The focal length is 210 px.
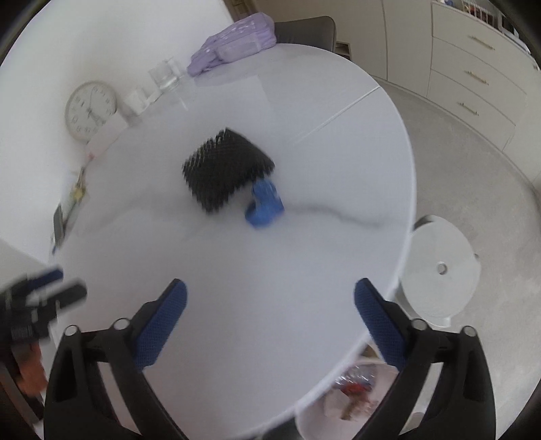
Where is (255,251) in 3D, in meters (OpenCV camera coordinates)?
(-0.015, 0.030, 0.227)

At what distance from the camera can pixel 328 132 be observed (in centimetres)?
27.2

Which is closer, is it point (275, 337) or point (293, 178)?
point (275, 337)

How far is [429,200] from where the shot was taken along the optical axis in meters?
0.89

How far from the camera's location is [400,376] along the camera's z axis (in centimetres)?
4.2

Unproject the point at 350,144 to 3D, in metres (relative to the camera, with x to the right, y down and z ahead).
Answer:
(0.109, -0.107, 0.253)

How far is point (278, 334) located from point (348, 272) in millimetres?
91

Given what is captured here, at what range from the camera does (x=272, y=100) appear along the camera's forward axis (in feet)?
1.15

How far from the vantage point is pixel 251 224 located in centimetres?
24.3

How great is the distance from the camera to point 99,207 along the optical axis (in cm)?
40.8

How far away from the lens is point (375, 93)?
28.6cm

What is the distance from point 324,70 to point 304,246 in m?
0.40

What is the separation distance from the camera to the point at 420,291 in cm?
39.9

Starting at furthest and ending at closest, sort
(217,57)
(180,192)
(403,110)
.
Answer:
(403,110), (217,57), (180,192)

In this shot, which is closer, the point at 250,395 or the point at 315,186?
the point at 250,395

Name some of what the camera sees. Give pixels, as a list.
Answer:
- black mesh block (226, 169)

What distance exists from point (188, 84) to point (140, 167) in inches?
15.78

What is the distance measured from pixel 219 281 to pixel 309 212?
0.412ft
